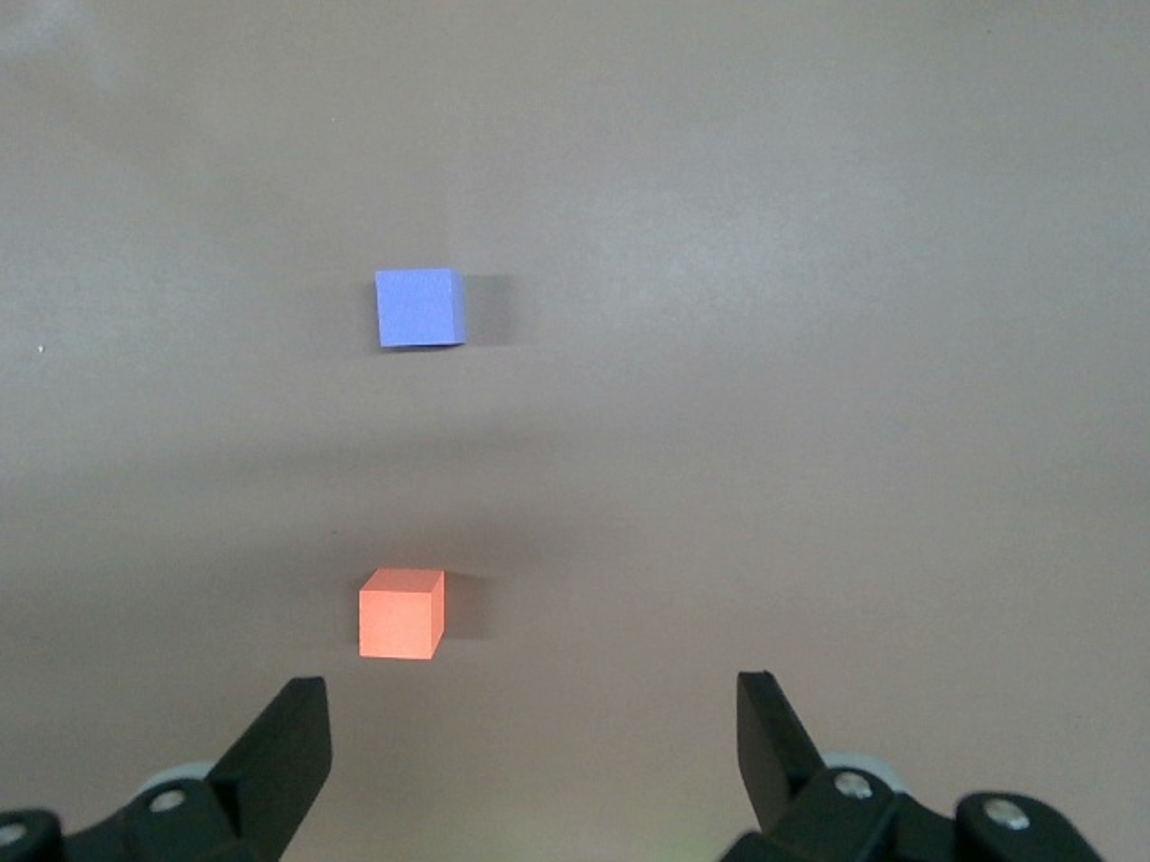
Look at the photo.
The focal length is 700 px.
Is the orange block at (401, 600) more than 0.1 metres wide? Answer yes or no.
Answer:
No
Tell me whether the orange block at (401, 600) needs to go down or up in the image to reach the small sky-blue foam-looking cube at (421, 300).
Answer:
Up
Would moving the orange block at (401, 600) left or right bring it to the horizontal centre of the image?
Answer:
Right
